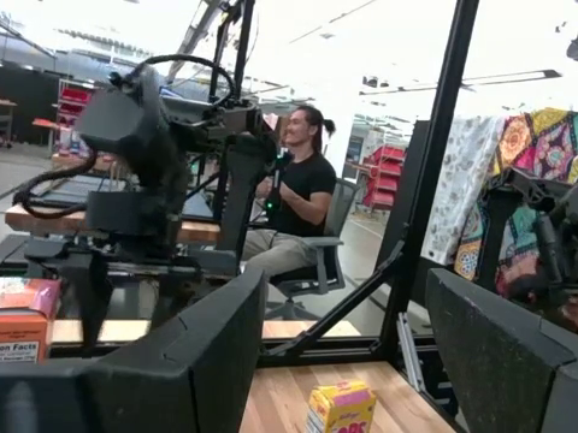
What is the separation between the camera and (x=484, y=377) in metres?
0.074

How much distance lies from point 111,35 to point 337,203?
413.9 centimetres

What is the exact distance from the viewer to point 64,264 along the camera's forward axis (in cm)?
34.5

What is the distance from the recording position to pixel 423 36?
4620mm

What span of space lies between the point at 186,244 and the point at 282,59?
395.7cm

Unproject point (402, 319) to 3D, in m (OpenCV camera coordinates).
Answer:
(0.242, 0.218, 0.808)

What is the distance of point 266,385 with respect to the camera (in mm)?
679

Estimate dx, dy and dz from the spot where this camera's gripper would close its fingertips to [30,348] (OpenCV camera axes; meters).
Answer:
(-0.189, 0.068, 0.160)

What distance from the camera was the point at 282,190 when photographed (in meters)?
2.258

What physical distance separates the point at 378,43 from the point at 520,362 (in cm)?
541.4

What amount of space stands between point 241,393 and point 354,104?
5.333 m

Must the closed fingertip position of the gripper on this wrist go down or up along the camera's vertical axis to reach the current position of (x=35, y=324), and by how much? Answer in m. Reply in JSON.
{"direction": "down", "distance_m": 0.051}

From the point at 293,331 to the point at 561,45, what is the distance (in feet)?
12.059

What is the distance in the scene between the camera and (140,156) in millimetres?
341

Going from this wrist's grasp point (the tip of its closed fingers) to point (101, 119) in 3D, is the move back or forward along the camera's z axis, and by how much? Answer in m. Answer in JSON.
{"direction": "forward", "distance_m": 0.221}

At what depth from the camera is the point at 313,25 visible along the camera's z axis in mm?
4880

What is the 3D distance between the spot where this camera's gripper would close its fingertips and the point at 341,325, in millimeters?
867

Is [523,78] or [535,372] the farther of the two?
[523,78]

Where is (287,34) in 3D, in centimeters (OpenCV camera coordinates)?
(-1.4, -229.4, 492.0)

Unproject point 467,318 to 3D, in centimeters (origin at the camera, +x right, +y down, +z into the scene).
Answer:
(3.8, 2.2, 8.0)

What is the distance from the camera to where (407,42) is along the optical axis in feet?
15.673

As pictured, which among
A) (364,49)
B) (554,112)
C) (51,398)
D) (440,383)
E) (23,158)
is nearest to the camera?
(51,398)

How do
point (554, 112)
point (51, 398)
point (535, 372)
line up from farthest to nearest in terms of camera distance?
point (554, 112) > point (535, 372) > point (51, 398)

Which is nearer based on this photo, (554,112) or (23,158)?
(554,112)

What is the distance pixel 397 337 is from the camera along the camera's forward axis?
0.816m

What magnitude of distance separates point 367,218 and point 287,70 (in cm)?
224.1

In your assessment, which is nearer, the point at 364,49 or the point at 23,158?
the point at 364,49
